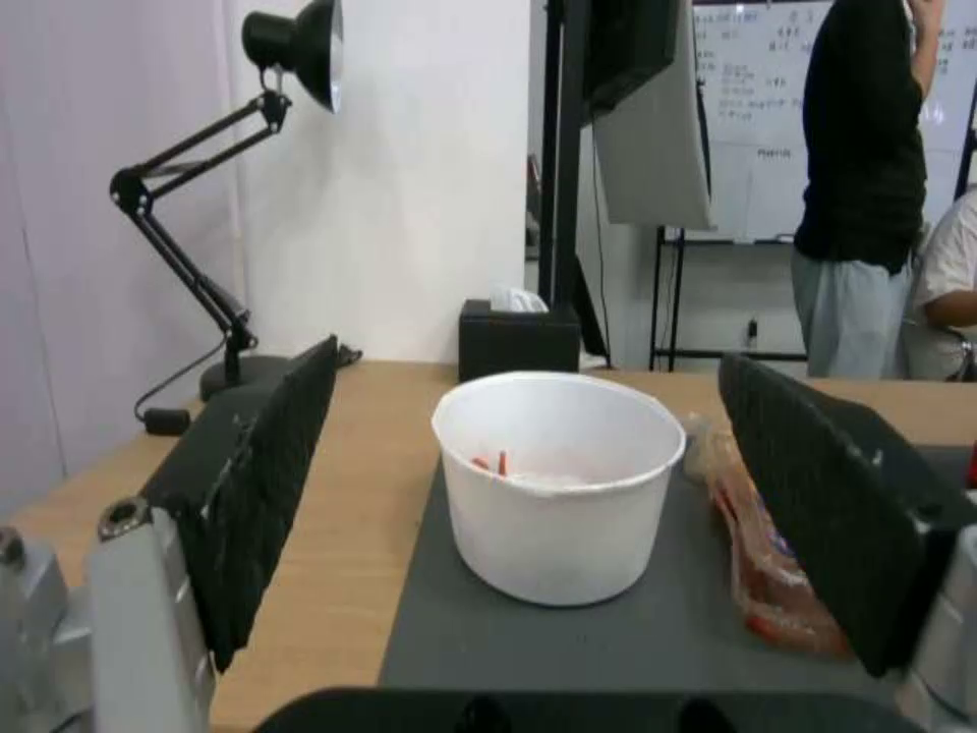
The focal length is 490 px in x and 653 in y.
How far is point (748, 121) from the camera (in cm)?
260.3
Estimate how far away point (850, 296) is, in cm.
150.6
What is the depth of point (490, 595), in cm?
42.5
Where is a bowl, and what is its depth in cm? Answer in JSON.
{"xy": [561, 490], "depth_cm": 36.5}
